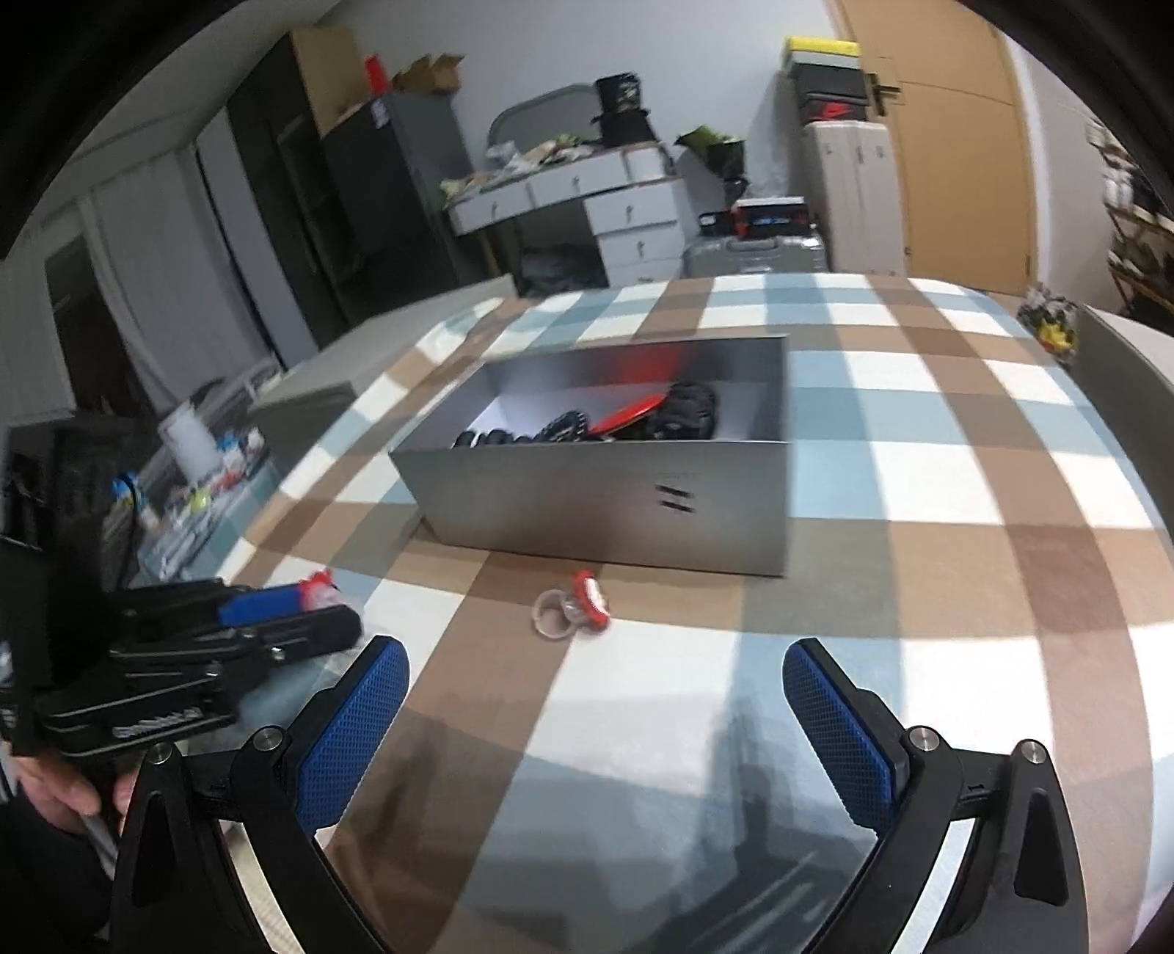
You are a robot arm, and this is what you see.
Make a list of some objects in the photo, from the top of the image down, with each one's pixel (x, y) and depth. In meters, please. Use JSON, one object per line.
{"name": "white suitcase", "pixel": [854, 191], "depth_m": 1.048}
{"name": "white desk", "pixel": [641, 217], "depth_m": 1.422}
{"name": "silver suitcase", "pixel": [705, 257], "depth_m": 1.259}
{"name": "black cable bundle", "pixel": [688, 410], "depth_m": 0.201}
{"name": "red plastic object", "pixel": [625, 417], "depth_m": 0.216}
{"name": "black cable bundle", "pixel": [571, 426], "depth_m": 0.245}
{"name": "gray metal box", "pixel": [720, 504], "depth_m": 0.157}
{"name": "red plastic object", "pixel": [587, 594], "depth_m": 0.169}

